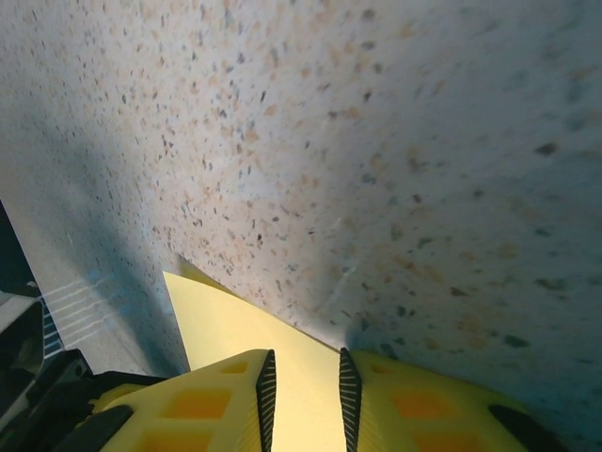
distance to point (68,200) minus distance to point (320,341) ... 5.5 inches.
line length point (320,341) to point (346,319) ... 0.6 inches.
point (346,319) z-depth ... 3.5 inches.
